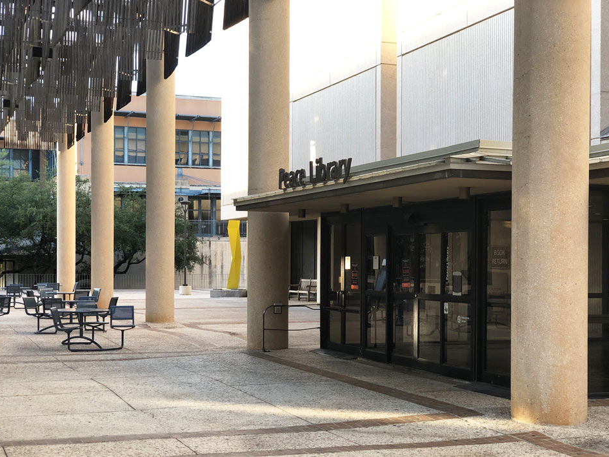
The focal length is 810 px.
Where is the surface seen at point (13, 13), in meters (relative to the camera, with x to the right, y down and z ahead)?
(-6.22, -4.61, 17.39)

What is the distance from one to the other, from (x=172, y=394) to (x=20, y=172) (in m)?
52.1

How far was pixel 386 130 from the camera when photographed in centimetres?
2768

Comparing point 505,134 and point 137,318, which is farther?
point 137,318

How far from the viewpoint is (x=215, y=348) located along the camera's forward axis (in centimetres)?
1699

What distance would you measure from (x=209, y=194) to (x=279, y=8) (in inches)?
2025

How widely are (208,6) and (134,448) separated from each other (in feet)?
47.7

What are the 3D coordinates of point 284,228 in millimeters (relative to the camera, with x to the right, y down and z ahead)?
(-414, -7, 16480)

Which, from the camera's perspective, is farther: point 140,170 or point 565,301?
point 140,170

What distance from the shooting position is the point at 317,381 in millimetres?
12319

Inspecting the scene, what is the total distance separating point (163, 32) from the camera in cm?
1957

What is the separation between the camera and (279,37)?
16.4 m

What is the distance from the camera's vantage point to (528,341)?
918 cm

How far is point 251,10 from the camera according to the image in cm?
1656

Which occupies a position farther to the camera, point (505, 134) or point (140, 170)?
point (140, 170)

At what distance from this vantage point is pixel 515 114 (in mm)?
9460

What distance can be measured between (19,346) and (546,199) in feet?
41.1

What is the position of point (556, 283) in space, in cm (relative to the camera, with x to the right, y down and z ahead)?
(283, 62, 901)

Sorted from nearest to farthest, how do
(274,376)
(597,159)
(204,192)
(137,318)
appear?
(597,159)
(274,376)
(137,318)
(204,192)

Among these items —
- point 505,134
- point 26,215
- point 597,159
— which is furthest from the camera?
point 26,215

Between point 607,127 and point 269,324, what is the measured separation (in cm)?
874

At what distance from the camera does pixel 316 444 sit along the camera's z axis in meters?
8.10

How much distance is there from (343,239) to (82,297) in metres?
8.25
